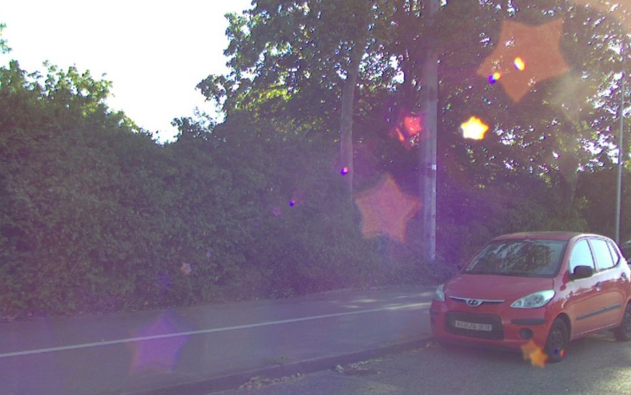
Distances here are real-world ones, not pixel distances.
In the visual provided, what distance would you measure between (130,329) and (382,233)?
7.64 meters

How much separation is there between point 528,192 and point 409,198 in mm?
8363

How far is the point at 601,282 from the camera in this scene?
28.3ft

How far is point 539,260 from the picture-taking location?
31.9 feet

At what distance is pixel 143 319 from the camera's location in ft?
27.2

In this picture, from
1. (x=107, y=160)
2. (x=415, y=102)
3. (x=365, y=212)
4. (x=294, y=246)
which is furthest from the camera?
(x=415, y=102)

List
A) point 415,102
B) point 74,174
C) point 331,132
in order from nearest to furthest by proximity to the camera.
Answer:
point 74,174 → point 331,132 → point 415,102

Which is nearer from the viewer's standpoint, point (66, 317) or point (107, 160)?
point (66, 317)

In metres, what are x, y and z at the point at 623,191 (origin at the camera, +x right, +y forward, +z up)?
(13.77, 30.05, 0.18)

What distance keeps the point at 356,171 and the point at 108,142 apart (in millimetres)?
8088

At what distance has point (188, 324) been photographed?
8162mm

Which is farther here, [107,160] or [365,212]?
[365,212]

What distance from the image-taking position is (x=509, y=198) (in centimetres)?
2007

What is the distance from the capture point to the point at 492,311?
7791 mm

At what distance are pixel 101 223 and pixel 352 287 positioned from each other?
592 cm

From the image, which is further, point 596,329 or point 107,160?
point 107,160

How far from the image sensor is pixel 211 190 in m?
10.9

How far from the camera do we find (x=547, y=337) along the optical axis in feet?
24.5

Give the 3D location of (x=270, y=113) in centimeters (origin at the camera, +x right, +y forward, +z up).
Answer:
(-134, 1782, 231)

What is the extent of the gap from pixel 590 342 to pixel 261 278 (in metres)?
5.29

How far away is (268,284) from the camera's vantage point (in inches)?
447

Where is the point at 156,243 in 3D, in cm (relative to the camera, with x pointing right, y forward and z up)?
(-253, 949, -70)

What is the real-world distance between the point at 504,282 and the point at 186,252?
4948 mm
